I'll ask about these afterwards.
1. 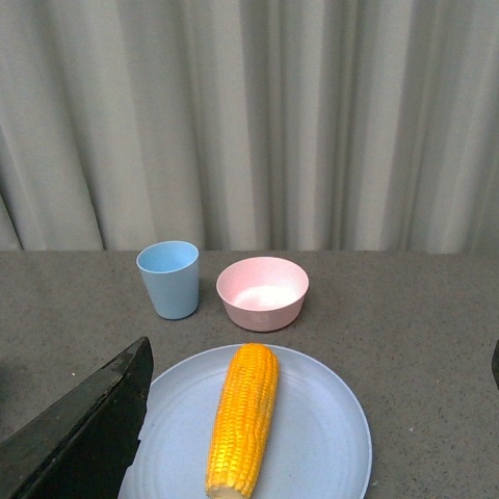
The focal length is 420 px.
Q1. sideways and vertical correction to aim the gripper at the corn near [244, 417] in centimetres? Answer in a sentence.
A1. Lining up the fingers on the corn near [244, 417] means moving them 4.0 cm to the left and 23.1 cm down.

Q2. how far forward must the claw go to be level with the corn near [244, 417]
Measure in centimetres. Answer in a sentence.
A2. Depth-wise, along the approach, the corn near [244, 417] lies in front of the fingers by 16.3 cm.

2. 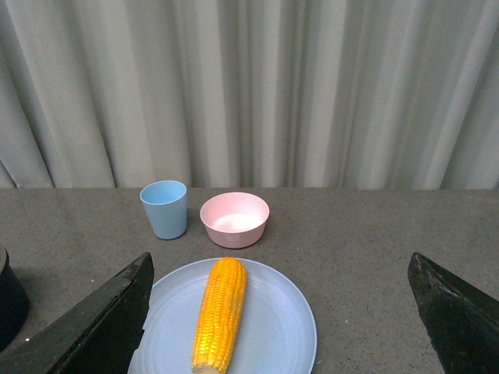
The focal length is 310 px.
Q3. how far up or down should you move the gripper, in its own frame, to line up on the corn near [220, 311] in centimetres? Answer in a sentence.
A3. The vertical component of the corn near [220, 311]'s offset from the gripper axis, in the wrist image, is 23.0 cm down.

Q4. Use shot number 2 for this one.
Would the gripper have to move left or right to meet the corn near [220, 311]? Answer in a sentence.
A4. With the gripper as reference, the corn near [220, 311] sits to the left.

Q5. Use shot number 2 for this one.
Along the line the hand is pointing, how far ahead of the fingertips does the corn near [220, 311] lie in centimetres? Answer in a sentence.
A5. Ignoring sideways offset, the corn near [220, 311] is ahead of the fingertips along the gripper's pointing direction by 16.4 cm.

